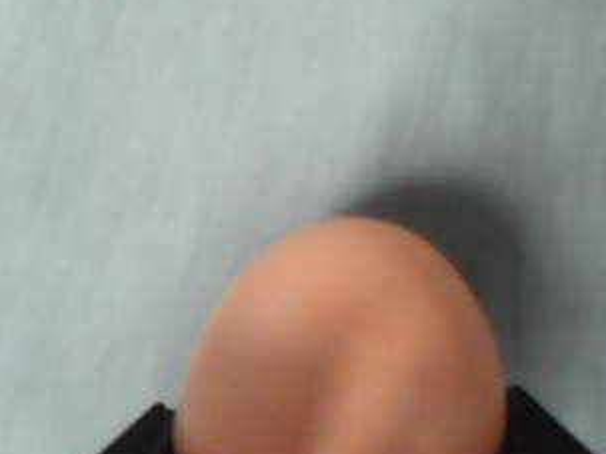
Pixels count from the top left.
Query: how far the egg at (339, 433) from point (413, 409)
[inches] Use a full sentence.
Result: The distance of the egg at (339, 433) from point (413, 409) is about 0.3 in.
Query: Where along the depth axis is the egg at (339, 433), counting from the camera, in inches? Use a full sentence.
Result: The distance between the lens and the egg at (339, 433) is 3.7 in.
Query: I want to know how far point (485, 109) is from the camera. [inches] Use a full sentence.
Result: The depth of point (485, 109) is 5.4 in.
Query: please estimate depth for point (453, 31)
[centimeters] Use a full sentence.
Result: In this image, the depth of point (453, 31) is roughly 13.7 cm.
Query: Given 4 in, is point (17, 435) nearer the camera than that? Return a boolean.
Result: False
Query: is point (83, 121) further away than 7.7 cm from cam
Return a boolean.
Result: True
